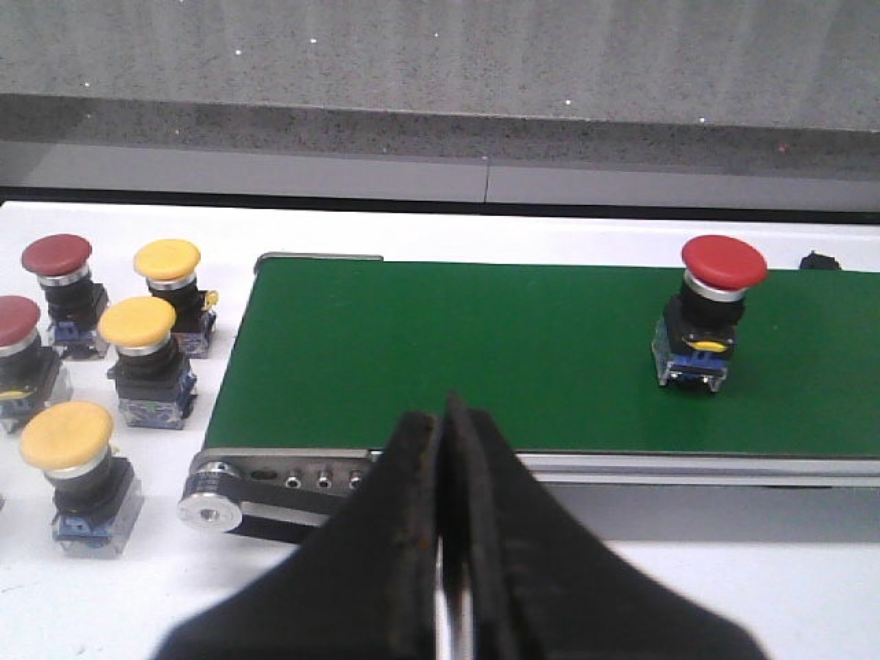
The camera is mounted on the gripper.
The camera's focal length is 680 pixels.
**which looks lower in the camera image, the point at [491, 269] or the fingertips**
the fingertips

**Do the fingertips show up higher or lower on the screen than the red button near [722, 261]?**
lower

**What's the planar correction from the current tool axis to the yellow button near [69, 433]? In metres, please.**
0.165 left, 0.092 down

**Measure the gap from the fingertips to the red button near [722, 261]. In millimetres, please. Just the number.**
261

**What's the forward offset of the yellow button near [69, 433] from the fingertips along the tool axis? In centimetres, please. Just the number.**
17.3

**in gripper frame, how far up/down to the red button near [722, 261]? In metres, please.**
0.026 down

